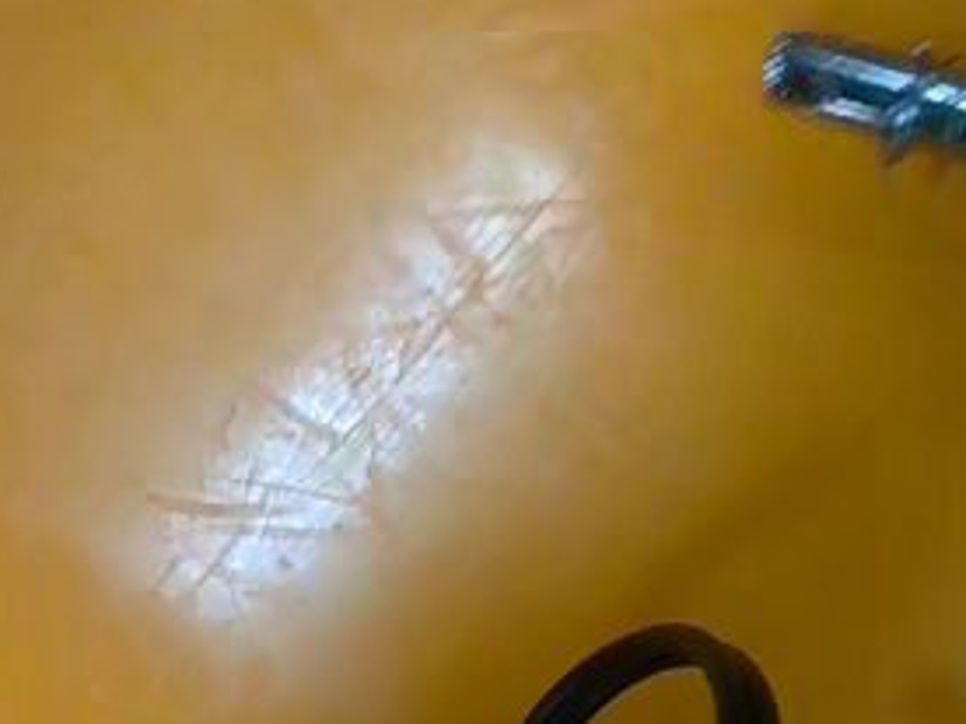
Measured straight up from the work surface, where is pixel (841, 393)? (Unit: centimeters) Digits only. 0.0
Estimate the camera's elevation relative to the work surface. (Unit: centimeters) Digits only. 10.8
